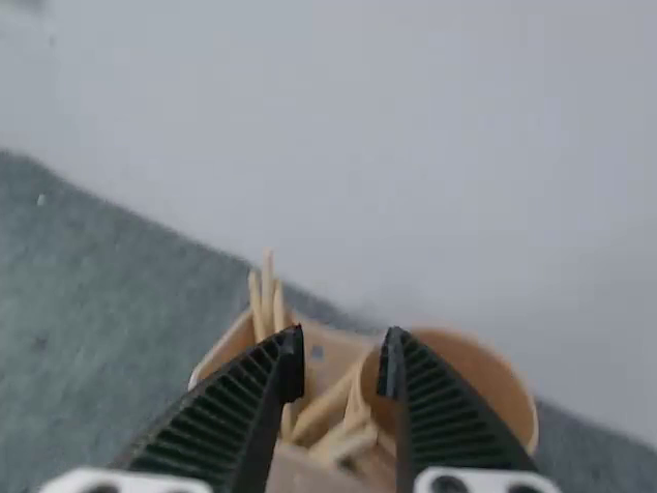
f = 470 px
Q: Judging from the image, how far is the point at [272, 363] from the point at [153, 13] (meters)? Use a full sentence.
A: The distance from the point at [272, 363] to the point at [153, 13] is 0.410 m.
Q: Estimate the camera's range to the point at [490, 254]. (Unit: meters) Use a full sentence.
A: Relative to the camera, the point at [490, 254] sits at a depth of 0.385 m.
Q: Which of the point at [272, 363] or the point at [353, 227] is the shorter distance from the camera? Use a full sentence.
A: From the camera's viewpoint, the closer of the point at [272, 363] and the point at [353, 227] is the point at [272, 363].
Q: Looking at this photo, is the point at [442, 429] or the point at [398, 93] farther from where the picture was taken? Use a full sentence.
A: Depth comparison of the point at [442, 429] and the point at [398, 93]: the farther is the point at [398, 93].
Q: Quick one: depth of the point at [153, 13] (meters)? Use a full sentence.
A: Looking through the camera, the point at [153, 13] is about 0.418 m away.
